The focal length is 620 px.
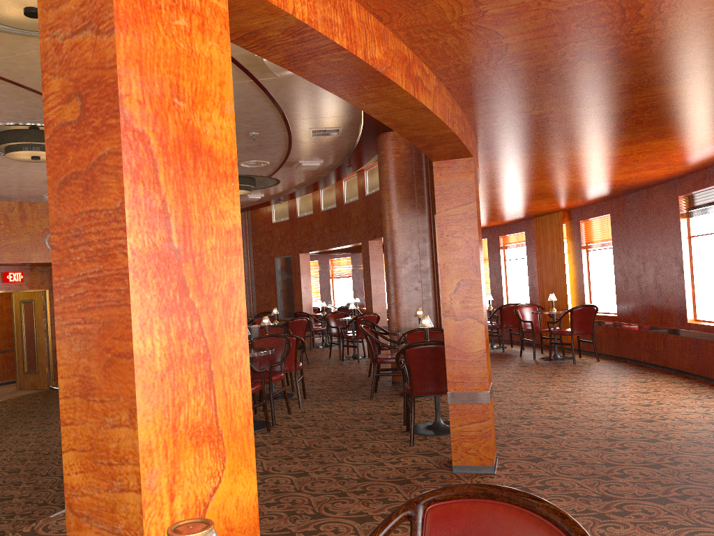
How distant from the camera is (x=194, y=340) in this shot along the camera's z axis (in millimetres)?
1376

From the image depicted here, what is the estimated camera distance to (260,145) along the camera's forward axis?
820 centimetres

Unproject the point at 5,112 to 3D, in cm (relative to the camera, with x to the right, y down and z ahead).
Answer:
(-348, -163, 613)

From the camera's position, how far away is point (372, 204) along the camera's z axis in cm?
1064

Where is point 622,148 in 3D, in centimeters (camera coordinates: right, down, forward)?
(217, -105, 506)

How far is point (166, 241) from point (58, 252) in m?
0.25

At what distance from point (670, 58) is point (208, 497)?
2851 mm

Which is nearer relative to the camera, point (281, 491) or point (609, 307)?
point (281, 491)

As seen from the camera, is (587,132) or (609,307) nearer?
(587,132)

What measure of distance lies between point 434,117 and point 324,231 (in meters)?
9.66

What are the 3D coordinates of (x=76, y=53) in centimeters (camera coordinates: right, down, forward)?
(-60, -47, 132)

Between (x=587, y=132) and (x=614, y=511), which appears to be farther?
(x=587, y=132)

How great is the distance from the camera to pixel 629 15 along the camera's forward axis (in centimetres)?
241

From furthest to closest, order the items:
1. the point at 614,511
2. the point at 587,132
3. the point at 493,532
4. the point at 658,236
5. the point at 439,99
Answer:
the point at 658,236
the point at 587,132
the point at 614,511
the point at 439,99
the point at 493,532

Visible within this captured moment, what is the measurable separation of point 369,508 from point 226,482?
2270 millimetres

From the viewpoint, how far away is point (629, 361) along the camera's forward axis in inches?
332

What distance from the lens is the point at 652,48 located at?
280 centimetres

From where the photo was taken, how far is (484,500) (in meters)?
1.33

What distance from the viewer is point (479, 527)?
51.7 inches

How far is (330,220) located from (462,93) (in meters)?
9.13

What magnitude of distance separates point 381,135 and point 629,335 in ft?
14.1

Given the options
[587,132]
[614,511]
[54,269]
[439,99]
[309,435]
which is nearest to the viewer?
[54,269]

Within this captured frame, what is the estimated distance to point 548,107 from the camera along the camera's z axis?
3.67 m
